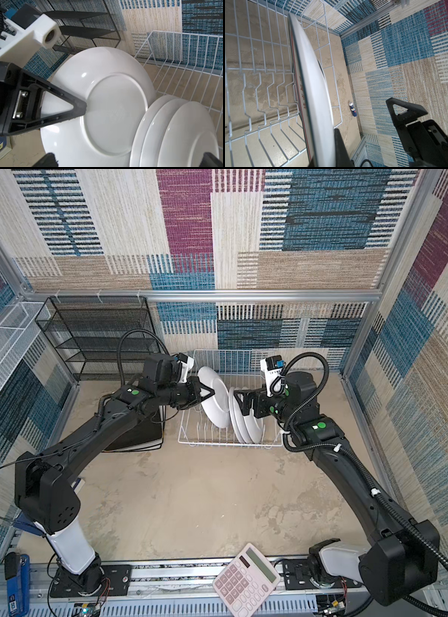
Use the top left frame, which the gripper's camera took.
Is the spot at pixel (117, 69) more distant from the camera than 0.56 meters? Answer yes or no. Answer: No.
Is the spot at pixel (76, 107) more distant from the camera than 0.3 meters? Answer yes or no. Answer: No.
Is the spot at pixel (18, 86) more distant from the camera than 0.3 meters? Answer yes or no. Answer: No.
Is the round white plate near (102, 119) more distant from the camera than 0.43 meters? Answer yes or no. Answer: No.
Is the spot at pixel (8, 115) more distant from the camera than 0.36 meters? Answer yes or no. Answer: No.
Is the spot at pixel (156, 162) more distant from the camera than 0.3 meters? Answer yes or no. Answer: No.
